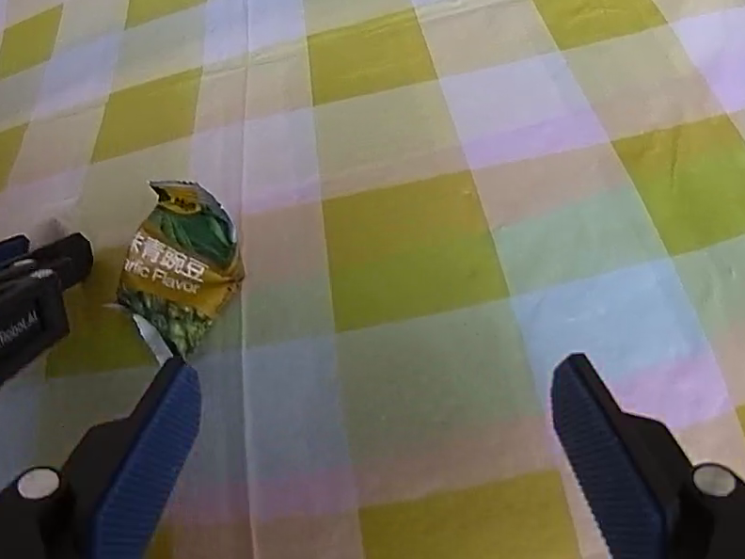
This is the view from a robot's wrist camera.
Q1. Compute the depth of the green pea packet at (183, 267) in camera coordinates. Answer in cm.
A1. Approx. 18 centimetres

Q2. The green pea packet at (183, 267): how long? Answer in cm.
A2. Approx. 5 centimetres

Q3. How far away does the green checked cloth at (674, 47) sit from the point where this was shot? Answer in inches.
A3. Approx. 9 inches

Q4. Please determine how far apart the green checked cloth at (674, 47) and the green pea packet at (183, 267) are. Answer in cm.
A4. Approx. 22 centimetres

